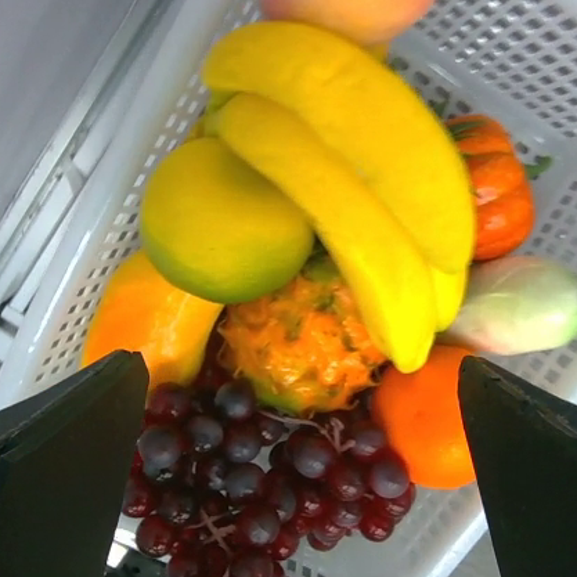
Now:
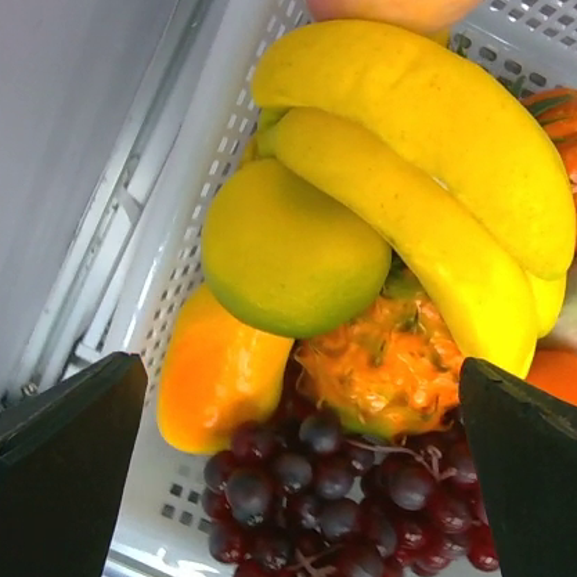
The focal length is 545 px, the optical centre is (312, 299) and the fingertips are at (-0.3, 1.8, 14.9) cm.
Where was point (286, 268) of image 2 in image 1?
[217, 233]
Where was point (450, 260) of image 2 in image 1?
[363, 244]
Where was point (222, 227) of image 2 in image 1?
[161, 192]
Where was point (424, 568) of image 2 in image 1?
[320, 540]
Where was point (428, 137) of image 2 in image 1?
[351, 131]
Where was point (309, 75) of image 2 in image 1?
[255, 64]
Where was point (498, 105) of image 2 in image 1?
[414, 113]
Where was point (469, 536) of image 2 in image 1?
[361, 505]
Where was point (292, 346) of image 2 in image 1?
[217, 318]
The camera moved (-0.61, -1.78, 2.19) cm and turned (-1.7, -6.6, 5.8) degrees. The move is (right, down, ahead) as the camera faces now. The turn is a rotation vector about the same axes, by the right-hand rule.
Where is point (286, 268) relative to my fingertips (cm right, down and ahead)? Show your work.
Match in image 1: (217, 233)
Lens distortion: small
With the camera's turn undone = (217, 233) rotated by (1.7, 6.6, -5.8) degrees = (273, 224)
Shift in y = 224 - 268 = -44 px
Pixels from centre = 224 - 299 = -75 px
Depth = (focal length * move down - pixels from centre * move ahead) / shift = (545 * (-1.78) - (-75) * 2.19) / (-44) = (-970.1 - (-164.25)) / (-44) = -805.85 / (-44) = 18.3 cm
Right of the camera = (x - centre x) * depth / focal length = (286 - 312) * 18.3 / 545 = -0.9 cm
Down from the camera = (y - centre y) * depth / focal length = (268 - 299) * 18.3 / 545 = -1.0 cm
From the fingertips = (right, down, depth) - fingertips = (-0.9, -1.0, 18.3) - (-0.3, 1.8, 14.9) = (-0.6, -2.8, 3.4) cm
Between the fingers? no
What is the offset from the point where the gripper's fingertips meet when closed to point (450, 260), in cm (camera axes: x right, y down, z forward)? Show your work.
Match in image 1: (363, 244)
Lens distortion: small
With the camera's turn undone = (363, 244) rotated by (1.7, 6.6, -5.8) degrees = (421, 218)
Shift in y = 218 - 260 = -42 px
Pixels from centre = 218 - 299 = -81 px
Depth = (focal length * move down - pixels from centre * move ahead) / shift = (545 * (-1.78) - (-81) * 2.19) / (-42) = (-970.1 - (-177.39)) / (-42) = -792.71 / (-42) = 18.9 cm
Right of the camera = (x - centre x) * depth / focal length = (450 - 312) * 18.9 / 545 = 4.8 cm
Down from the camera = (y - centre y) * depth / focal length = (260 - 299) * 18.9 / 545 = -1.4 cm
From the fingertips = (right, down, depth) - fingertips = (4.8, -1.4, 18.9) - (-0.3, 1.8, 14.9) = (5.1, -3.2, 4.0) cm
Between the fingers? no
